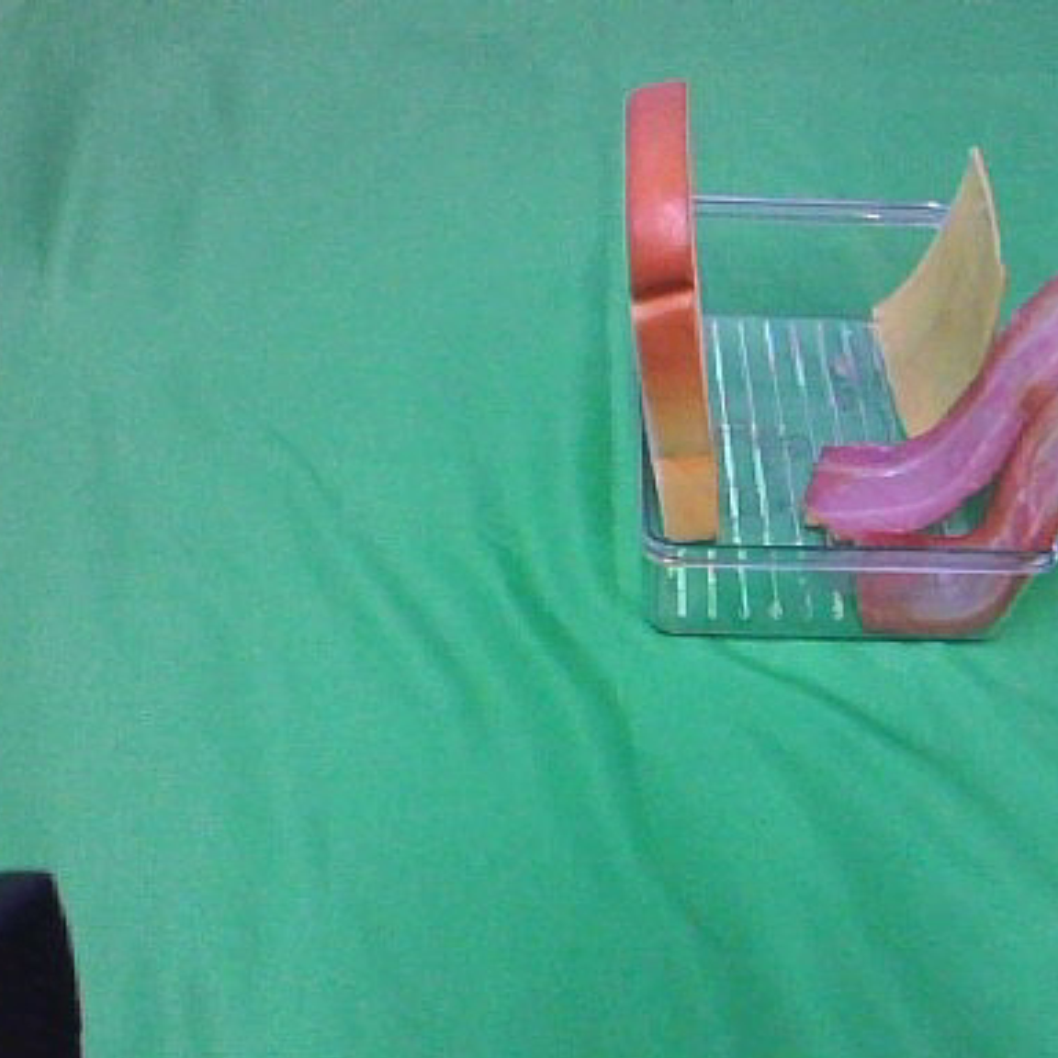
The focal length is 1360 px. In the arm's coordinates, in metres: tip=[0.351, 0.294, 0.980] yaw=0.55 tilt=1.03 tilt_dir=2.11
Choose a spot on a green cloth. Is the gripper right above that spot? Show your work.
Green cloth: pixel (555, 962)
Spot straight below the gripper: below the image
Error right in the image ≈ -0.003 m
Error up in the image ≈ 0.108 m
Image right, in the arm's axes = (cos(yaw), sin(yaw)) = (cos(0.55), sin(0.55)) = (0.853, 0.523)
Image up, in the arm's axes = (-sin(yaw), cos(yaw)) = (-0.523, 0.853)
Move = error right · image right + error up · image up = -0.003 · (0.853, 0.523) + 0.108 · (-0.523, 0.853) = (-0.059, 0.091) m
Target = tip + move = (0.351, 0.294) + (-0.059, 0.091) = (0.292, 0.385) m
Length of the move = √((-0.059)² + 0.091²) = 0.108 m
Lined up (within 0.02 m)? 0.108 ≥ 0.02, so no
